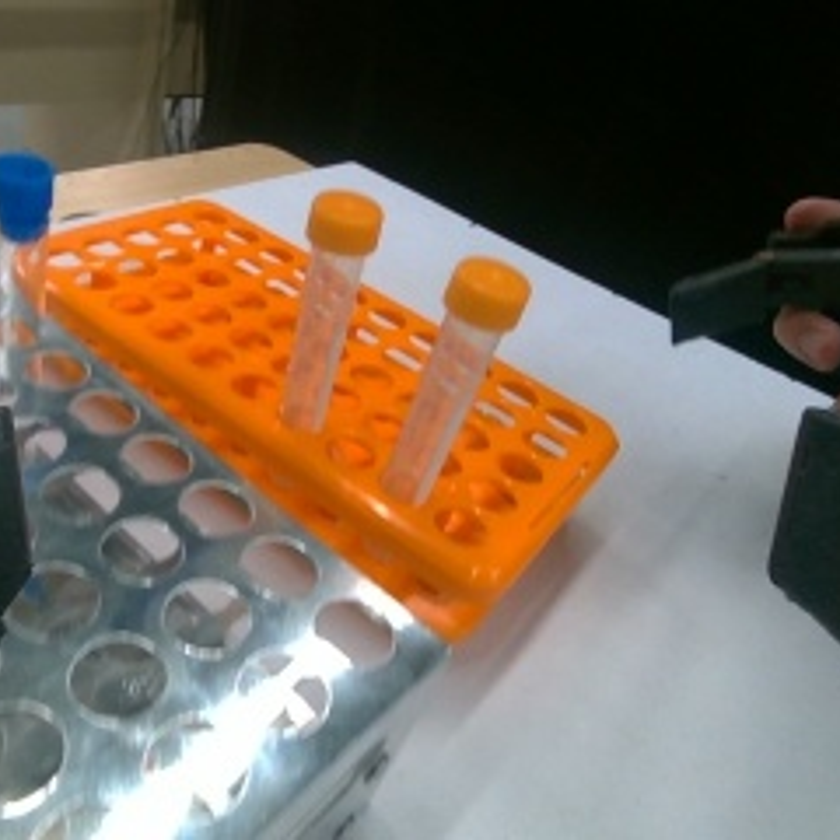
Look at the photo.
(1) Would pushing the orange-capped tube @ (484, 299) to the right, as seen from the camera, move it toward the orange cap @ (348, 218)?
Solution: no
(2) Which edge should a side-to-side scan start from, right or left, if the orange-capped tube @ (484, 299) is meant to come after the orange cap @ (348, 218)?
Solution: left
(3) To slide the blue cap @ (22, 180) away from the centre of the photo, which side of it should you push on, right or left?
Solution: right
